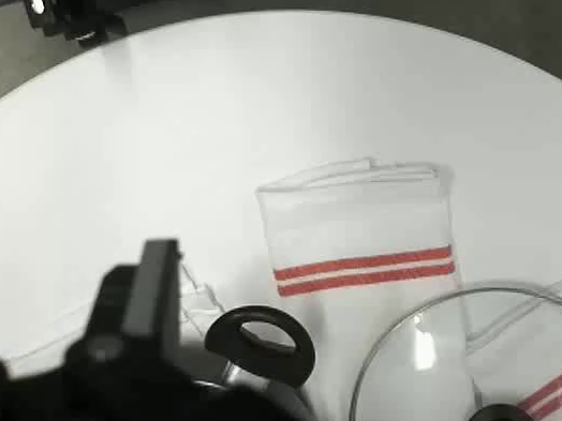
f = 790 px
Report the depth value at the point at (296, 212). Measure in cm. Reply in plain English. From the viewpoint of this photo, the point at (296, 212) is 68.7 centimeters away.
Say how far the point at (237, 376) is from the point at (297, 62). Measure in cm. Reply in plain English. From the point at (237, 376) to the point at (297, 62) it is 26.7 centimeters.
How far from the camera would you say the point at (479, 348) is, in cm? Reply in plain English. The estimated depth of the point at (479, 348) from the camera is 69.9 centimeters.
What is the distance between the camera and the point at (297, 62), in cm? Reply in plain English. Relative to the camera, the point at (297, 62) sits at a depth of 67.3 centimeters.
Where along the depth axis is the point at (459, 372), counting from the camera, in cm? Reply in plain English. The camera sees the point at (459, 372) at a depth of 70.3 centimeters.
